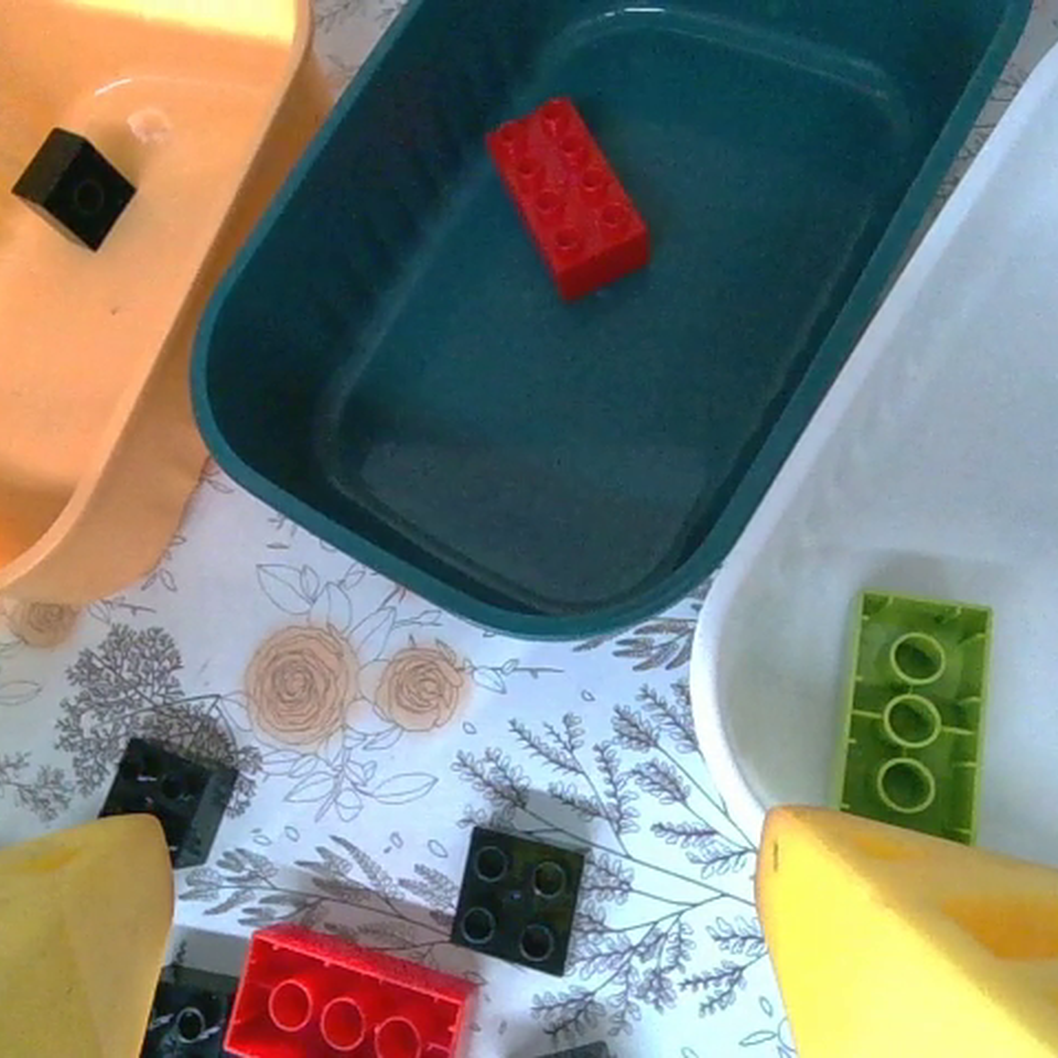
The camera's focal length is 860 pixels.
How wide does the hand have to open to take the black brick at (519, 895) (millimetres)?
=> My estimate is 31 mm.
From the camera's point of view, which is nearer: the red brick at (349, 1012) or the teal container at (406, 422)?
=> It's the red brick.
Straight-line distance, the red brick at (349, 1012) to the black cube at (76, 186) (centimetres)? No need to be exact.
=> About 31 cm, straight-line.
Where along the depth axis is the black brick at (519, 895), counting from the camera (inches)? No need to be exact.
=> The depth is 9 in.
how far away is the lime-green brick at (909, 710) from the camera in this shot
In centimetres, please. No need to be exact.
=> That's 22 cm.
